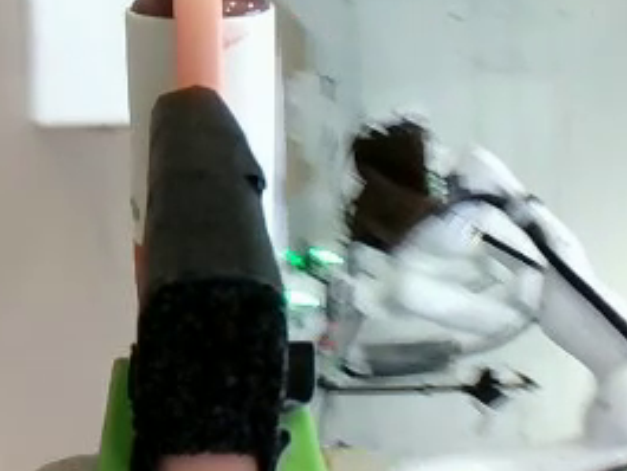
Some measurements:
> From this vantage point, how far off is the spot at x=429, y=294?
Approximately 7.6 ft.
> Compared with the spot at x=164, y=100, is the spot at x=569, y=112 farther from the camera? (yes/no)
Yes.
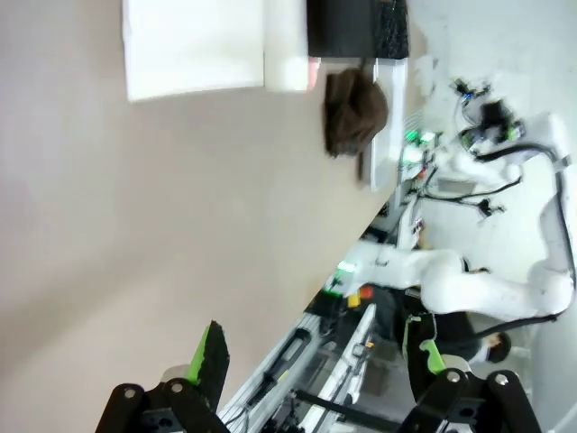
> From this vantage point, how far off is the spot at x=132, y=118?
Approximately 0.6 ft.
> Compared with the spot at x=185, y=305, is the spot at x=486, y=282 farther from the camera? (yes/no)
Yes.
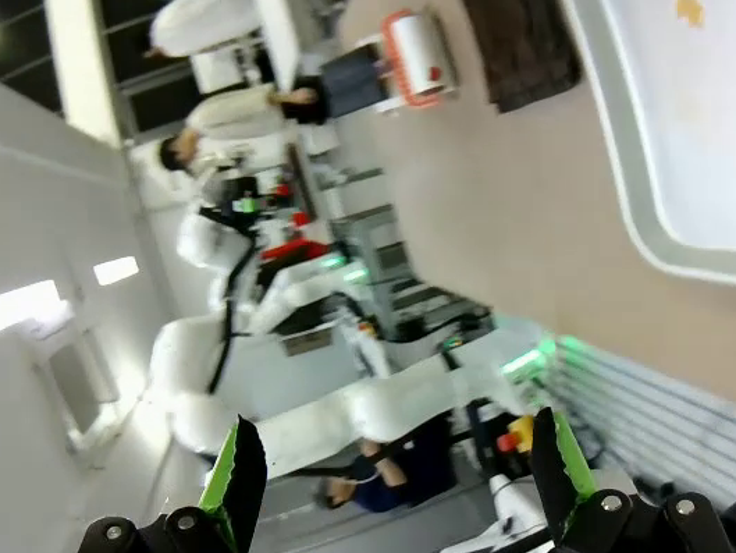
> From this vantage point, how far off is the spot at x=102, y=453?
Approximately 9.2 ft.
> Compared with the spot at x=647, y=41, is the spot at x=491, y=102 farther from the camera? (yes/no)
Yes.
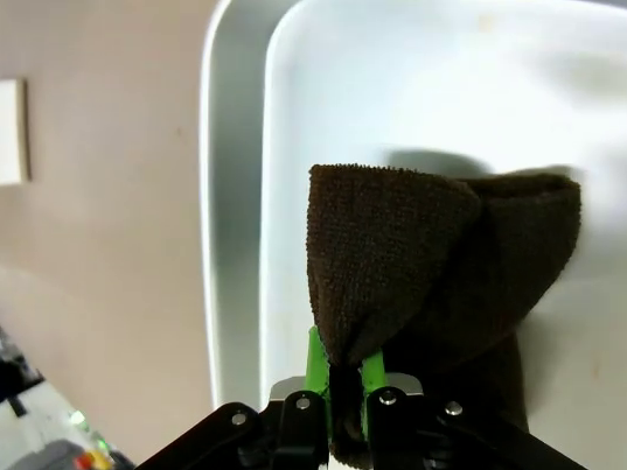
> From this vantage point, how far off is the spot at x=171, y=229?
Approximately 0.8 ft.
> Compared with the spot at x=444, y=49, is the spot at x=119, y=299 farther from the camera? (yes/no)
Yes.
